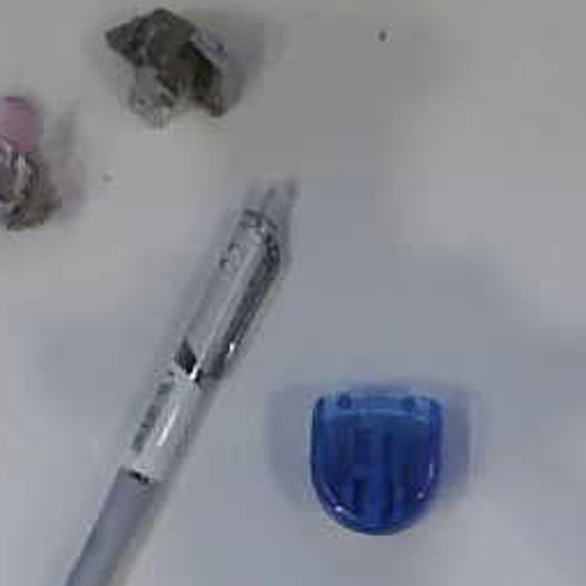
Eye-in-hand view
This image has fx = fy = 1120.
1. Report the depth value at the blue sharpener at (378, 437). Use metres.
0.31 metres
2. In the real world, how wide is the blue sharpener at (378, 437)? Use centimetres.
4 centimetres
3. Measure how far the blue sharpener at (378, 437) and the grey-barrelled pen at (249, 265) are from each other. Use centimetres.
7 centimetres
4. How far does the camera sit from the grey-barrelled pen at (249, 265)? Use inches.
13 inches
